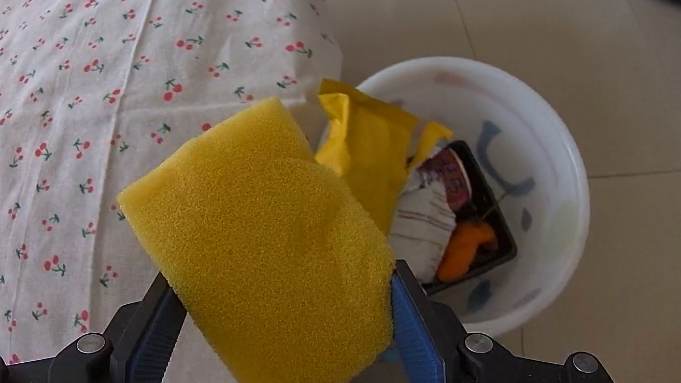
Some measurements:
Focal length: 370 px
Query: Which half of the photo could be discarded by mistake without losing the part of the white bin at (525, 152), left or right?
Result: Left.
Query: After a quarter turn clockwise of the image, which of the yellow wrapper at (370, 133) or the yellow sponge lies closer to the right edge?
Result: The yellow wrapper.
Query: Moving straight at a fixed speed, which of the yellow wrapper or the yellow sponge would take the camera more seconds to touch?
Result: The yellow wrapper.
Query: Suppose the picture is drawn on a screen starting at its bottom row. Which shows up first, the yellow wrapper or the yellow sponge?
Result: The yellow sponge.
